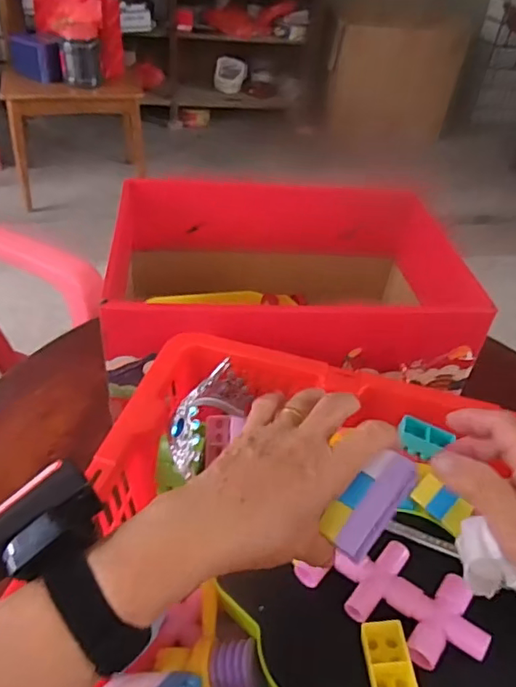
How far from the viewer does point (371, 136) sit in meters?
2.292

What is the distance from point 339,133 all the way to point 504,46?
0.834 m

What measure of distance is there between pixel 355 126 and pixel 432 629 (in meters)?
2.325

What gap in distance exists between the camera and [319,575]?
1.212 feet

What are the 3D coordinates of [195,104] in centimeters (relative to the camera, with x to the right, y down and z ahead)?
(-27.1, -104.5, 235.2)

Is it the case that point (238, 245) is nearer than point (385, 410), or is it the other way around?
point (385, 410)

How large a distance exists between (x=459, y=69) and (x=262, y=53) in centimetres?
83.5

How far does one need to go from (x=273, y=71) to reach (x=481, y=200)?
3.478ft

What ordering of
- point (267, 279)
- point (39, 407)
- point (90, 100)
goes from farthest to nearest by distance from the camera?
point (90, 100) > point (267, 279) > point (39, 407)

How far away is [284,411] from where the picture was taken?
355 mm

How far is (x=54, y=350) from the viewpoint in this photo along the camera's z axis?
69.1cm

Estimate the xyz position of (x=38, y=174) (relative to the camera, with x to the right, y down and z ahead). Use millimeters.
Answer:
(-744, -572, 1823)

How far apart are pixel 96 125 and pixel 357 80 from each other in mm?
1097

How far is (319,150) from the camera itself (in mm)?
2238

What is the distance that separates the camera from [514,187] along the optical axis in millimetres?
2261

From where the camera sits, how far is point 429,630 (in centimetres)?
32.8

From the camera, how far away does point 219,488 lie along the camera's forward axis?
28.9 centimetres

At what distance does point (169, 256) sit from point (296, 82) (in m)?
1.918

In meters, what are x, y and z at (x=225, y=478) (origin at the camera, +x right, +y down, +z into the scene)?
(-0.018, 0.074, 0.297)

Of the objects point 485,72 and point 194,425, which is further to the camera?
point 485,72

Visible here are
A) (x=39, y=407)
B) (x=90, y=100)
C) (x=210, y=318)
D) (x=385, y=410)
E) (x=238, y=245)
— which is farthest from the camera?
(x=90, y=100)

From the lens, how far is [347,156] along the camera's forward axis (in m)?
2.250

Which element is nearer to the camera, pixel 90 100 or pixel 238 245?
pixel 238 245
